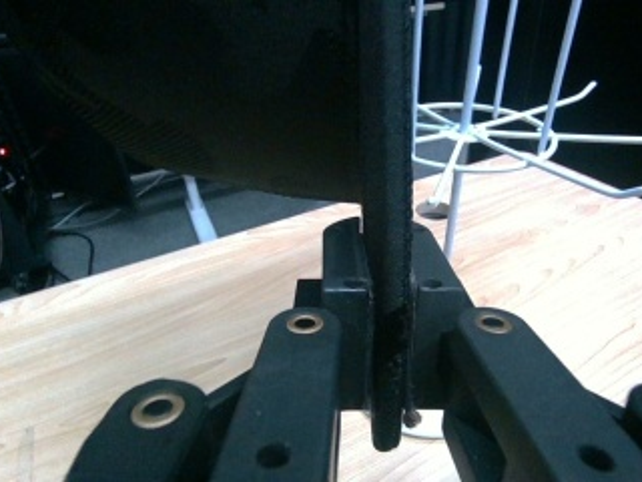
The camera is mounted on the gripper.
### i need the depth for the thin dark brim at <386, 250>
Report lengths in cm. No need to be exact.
8

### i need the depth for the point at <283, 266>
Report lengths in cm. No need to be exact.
49

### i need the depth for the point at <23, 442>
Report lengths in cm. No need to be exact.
33

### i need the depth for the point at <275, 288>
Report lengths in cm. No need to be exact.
46

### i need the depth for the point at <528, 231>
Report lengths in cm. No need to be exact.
52

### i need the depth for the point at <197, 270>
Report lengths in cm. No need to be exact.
50

